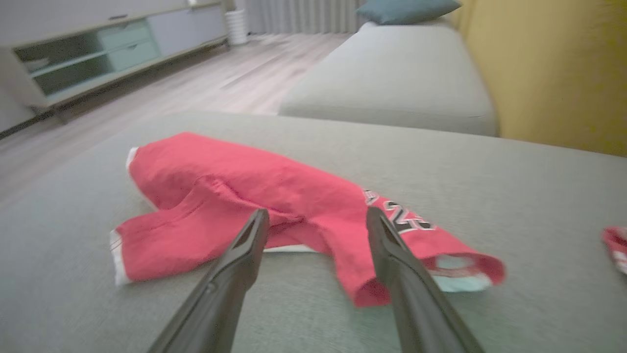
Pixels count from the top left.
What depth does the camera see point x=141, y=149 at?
Looks like 27.6 centimeters.
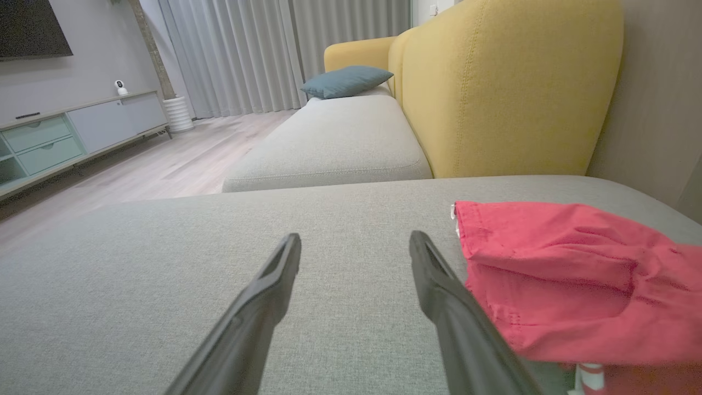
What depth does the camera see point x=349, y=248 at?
Looks like 31.1 centimeters.
